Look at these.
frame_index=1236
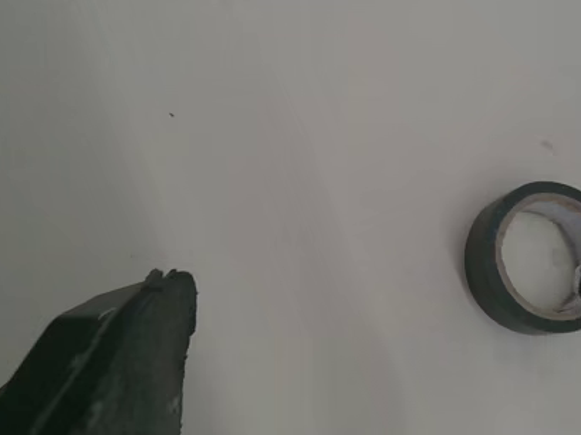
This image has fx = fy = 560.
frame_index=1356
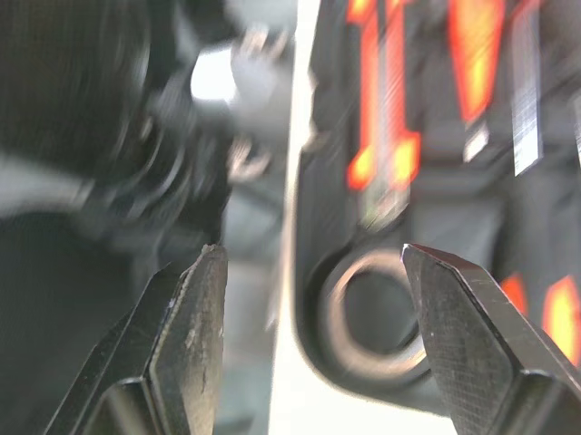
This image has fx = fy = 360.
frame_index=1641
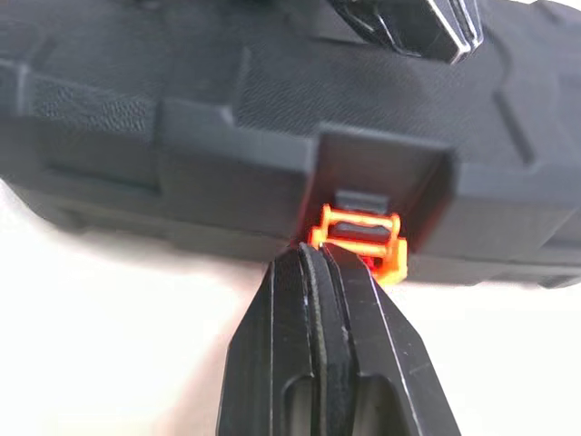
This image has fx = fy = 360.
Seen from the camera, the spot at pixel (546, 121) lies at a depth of 4 inches.
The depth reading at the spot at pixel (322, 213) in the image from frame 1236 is 7 inches.
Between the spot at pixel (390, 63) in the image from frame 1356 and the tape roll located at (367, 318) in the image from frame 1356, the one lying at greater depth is the spot at pixel (390, 63) in the image from frame 1356.
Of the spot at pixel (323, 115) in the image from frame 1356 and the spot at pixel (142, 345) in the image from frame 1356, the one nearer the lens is the spot at pixel (142, 345) in the image from frame 1356.
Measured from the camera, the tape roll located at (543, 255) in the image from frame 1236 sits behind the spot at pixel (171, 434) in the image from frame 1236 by 4 inches.
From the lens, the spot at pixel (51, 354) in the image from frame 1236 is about 3 inches away.
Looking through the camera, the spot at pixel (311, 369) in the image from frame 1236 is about 7 inches away.
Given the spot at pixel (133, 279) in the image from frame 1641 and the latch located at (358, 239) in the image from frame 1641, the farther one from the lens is the spot at pixel (133, 279) in the image from frame 1641.
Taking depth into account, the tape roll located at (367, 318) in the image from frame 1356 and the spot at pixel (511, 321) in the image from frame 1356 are 4 inches apart.
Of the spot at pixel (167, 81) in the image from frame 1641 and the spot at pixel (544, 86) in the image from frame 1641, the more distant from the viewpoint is the spot at pixel (544, 86) in the image from frame 1641.
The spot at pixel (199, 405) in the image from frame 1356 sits 3 inches from the camera.
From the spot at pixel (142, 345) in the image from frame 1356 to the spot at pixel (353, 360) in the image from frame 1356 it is 4 inches.
